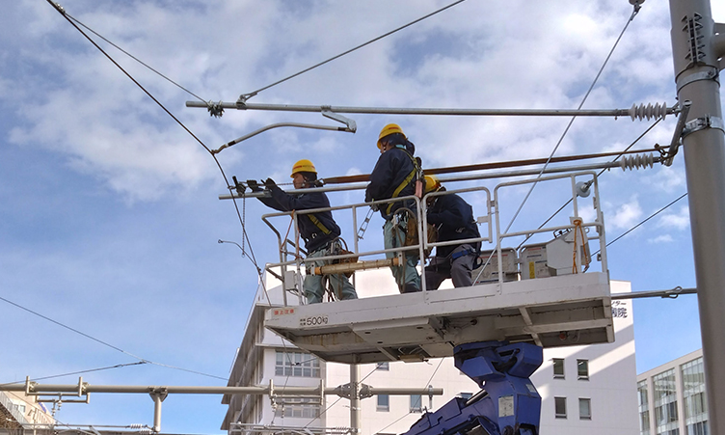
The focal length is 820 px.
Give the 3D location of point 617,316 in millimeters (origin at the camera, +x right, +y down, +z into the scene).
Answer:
(20079, 7820, 64707)

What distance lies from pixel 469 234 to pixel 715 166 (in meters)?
3.11

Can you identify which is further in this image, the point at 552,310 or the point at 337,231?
the point at 337,231

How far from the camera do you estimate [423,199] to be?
991 centimetres

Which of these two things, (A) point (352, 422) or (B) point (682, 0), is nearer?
(B) point (682, 0)

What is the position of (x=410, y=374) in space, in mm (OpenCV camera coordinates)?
(3475, 11449, 59841)

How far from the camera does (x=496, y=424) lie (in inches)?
376

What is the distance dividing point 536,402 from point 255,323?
177 feet

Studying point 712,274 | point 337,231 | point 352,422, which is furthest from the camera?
point 352,422

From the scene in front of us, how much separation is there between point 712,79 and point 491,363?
4.25 metres

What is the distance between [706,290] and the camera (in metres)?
9.14

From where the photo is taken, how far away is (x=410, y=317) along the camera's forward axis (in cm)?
980

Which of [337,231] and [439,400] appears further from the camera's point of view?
[439,400]

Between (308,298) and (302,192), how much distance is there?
146 cm

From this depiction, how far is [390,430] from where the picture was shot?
5815 centimetres

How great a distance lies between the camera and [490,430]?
9.59m

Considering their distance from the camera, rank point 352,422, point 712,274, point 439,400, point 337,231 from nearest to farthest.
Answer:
point 712,274 → point 337,231 → point 352,422 → point 439,400

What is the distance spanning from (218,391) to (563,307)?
14.3 metres

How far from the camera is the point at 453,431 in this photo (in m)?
10.0

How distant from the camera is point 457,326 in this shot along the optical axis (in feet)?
33.2

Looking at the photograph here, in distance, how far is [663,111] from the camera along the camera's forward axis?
9.88 m

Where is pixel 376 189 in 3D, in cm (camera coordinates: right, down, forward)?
(18, -36, 1059)

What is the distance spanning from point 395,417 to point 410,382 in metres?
2.83
